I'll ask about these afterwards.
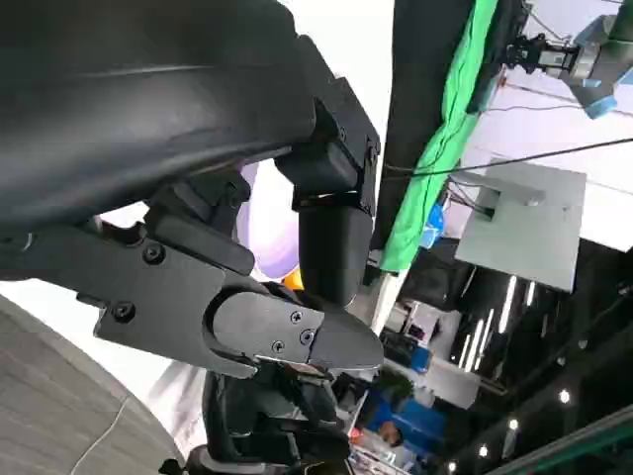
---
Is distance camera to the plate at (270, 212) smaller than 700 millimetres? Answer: Yes.
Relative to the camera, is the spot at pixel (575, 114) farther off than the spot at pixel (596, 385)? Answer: No.
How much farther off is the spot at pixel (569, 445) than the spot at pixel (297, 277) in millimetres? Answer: 2382 millimetres.
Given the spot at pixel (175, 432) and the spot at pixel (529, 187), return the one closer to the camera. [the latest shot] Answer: The spot at pixel (175, 432).
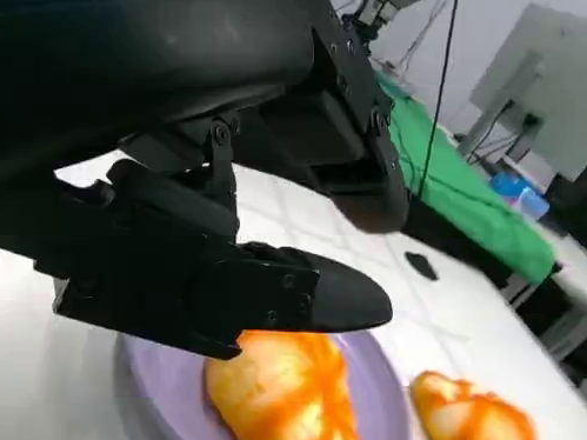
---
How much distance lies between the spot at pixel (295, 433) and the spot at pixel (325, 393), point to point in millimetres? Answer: 39 millimetres.
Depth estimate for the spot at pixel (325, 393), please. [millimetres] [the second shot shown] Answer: 271 millimetres.
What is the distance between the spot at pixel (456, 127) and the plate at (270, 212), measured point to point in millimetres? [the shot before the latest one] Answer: 606 millimetres.
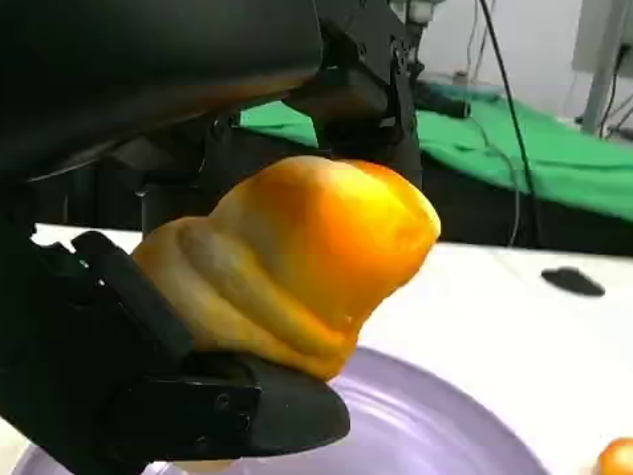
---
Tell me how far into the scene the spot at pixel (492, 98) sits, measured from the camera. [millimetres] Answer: 1164 millimetres.
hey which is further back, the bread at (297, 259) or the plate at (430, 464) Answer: The plate.
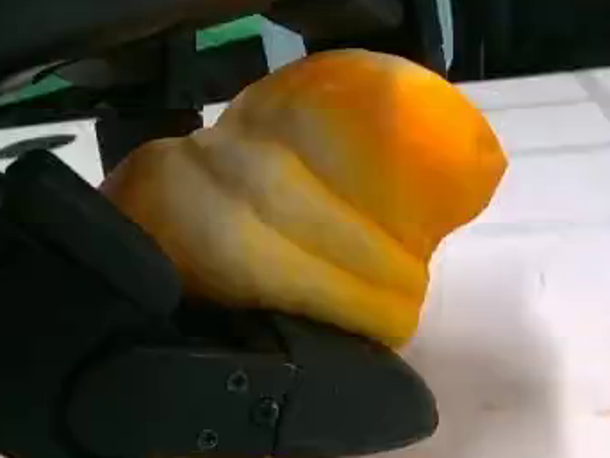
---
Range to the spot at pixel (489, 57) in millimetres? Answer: 503 millimetres.
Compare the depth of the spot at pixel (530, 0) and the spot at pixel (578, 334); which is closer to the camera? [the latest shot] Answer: The spot at pixel (578, 334).
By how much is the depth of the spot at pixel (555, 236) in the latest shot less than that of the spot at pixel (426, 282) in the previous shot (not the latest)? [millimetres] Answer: 216 millimetres.
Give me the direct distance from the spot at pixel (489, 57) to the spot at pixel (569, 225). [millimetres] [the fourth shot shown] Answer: 299 millimetres.
